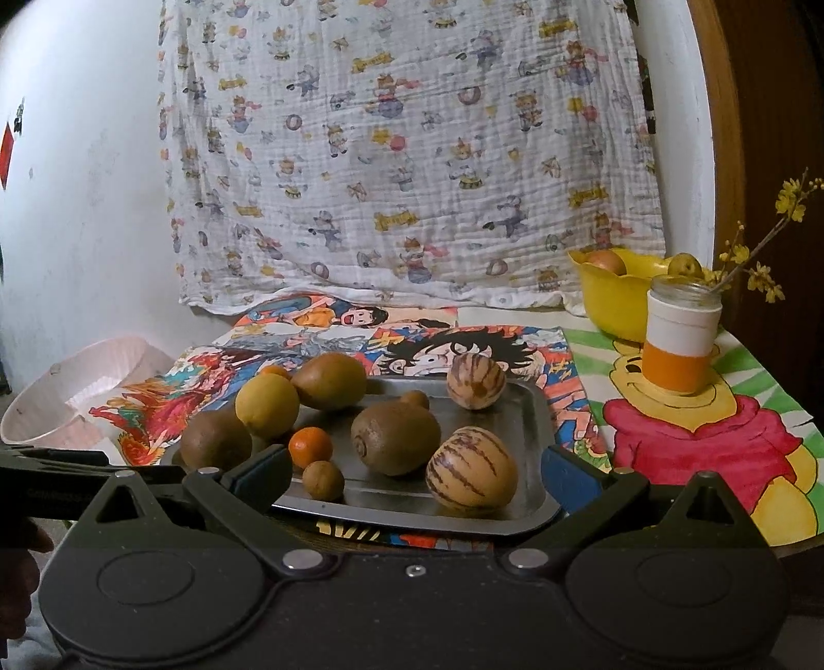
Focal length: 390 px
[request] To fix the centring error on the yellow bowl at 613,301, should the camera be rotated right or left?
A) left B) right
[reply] B
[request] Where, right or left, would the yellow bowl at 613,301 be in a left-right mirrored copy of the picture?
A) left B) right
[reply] A
